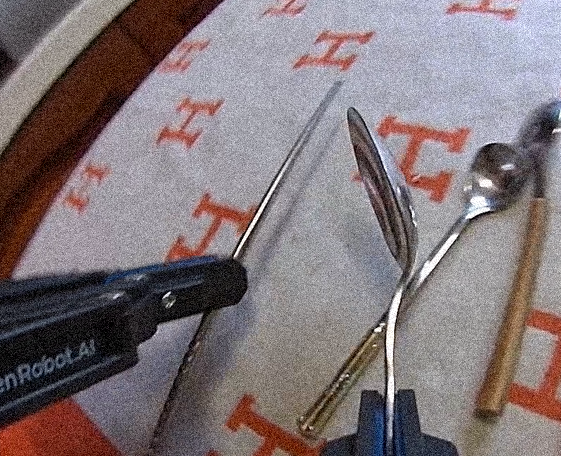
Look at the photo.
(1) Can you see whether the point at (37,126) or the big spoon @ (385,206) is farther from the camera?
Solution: the point at (37,126)
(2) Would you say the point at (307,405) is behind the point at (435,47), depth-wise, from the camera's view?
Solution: no
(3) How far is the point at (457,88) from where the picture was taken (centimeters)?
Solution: ~21 cm
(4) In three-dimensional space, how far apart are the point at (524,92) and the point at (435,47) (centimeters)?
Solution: ~7 cm
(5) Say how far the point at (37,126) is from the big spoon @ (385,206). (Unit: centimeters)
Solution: ~42 cm
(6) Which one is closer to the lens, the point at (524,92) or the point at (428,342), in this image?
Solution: the point at (428,342)
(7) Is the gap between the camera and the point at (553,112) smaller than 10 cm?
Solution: no
